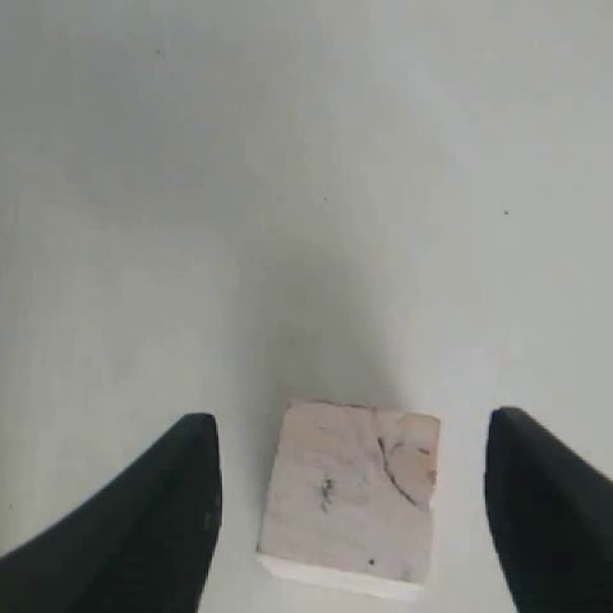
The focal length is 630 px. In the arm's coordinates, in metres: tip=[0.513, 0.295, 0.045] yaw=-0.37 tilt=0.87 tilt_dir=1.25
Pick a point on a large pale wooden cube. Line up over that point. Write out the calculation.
Large pale wooden cube: at (349, 510)
Going straight down, the gripper lands at: (358, 500)
Offset right in the picture ≈ -0.002 m
Offset up in the picture ≈ -0.003 m
Picture right, in the arm's axes = (cos(yaw), sin(yaw)) = (cos(-0.37), sin(-0.37)) = (0.932, -0.362)
Picture up, in the arm's axes = (-sin(yaw), cos(yaw)) = (0.362, 0.932)
Move = offset right * picture right + offset up * picture up = -0.002 * (0.932, -0.362) + (-0.003) * (0.362, 0.932) = (-0.003, -0.002) m
Goal = tip + move = (0.513, 0.295) + (-0.003, -0.002) = (0.510, 0.293) m
Length of the move = sqrt((-0.003)^2 + (-0.002)^2) = 0.004 m
Already lined up (within 0.02 m)? 0.004 < 0.02, so yes
